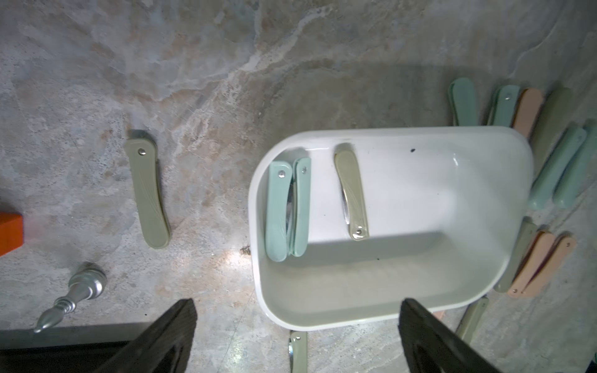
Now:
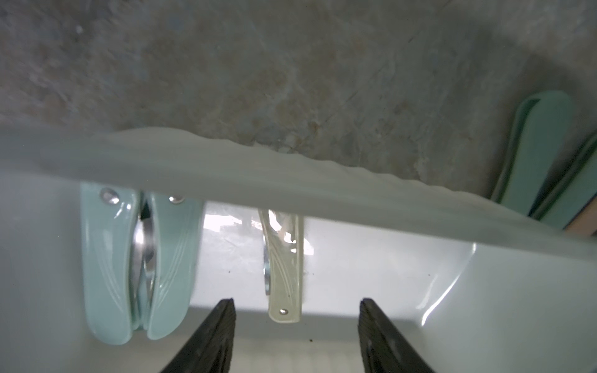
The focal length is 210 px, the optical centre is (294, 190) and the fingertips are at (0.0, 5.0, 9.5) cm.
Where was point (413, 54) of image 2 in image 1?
[389, 82]
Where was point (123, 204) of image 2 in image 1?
[286, 176]
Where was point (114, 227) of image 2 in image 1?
[282, 188]
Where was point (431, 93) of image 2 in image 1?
[403, 95]
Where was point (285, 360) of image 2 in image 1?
[366, 272]
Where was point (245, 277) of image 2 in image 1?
[333, 217]
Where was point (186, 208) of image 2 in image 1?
[306, 175]
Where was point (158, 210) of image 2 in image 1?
[298, 178]
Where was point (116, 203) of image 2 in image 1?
[283, 177]
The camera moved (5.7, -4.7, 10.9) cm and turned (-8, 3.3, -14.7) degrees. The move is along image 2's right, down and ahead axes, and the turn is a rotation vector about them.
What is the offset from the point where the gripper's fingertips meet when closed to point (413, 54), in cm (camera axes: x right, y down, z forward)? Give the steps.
Match in image 1: (389, 82)
Lens distortion: small, but non-square pixels can throw off triangulation
Depth ≈ 9.4 cm
Right of the camera ≈ 5.4 cm
Down from the camera ≈ -5.7 cm
Offset = (right, down, depth) − fingertips = (5.4, -5.7, 9.4) − (0.0, 5.0, 9.5) = (5.4, -10.7, -0.1) cm
Between the fingers? no
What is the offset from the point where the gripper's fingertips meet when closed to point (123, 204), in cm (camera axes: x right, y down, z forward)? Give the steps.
Match in image 1: (286, 176)
Lens distortion: small
Without the rotation = (286, 176) rotated by (8, -3.3, 14.7) degrees = (281, 143)
Disparity in x = 281 − 123 = 158 px
Pixels from centre = 281 − 294 = -13 px
Depth = (focal length × move right − pixels from centre × move ahead) ÷ disparity = (210 × 5.7 − (-13) × 10.9) ÷ 158 = (1197 − (-141.7)) ÷ 158 = 1338.7 ÷ 158 = 8.5 cm
Right of the camera = (x − centre x) × depth ÷ focal length = (123 − 294) × 8.5 ÷ 210 = -6.9 cm
Down from the camera = (y − centre y) × depth ÷ focal length = (204 − 190) × 8.5 ÷ 210 = 0.6 cm
Offset = (right, down, depth) − fingertips = (-6.9, 0.6, 8.5) − (0.0, 5.0, 9.5) = (-6.9, -4.4, -1.0) cm
Between the fingers? no
